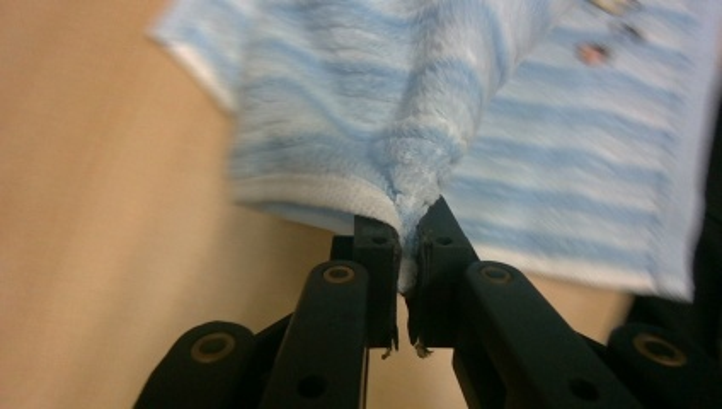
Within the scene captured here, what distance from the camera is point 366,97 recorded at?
0.554 feet

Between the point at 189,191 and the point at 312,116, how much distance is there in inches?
2.55

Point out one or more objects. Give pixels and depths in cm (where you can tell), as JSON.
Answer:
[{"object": "blue striped towel", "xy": [477, 109]}, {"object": "wooden table", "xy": [92, 237], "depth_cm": 16.5}]

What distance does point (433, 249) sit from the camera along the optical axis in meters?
0.082

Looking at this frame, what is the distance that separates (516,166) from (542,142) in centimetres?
1.7

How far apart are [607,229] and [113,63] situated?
0.780ft

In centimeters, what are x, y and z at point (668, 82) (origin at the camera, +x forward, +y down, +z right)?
(17.0, -5.7, 14.2)

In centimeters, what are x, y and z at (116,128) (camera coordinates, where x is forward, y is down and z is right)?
(16.8, -3.5, -11.2)

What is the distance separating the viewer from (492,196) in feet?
0.546

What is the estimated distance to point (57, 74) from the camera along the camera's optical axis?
6.70 inches

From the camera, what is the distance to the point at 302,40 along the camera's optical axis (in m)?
0.174

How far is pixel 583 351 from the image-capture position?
5.4cm

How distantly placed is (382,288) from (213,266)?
108 millimetres

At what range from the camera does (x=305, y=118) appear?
0.542 feet

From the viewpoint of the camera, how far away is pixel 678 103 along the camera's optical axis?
169 millimetres
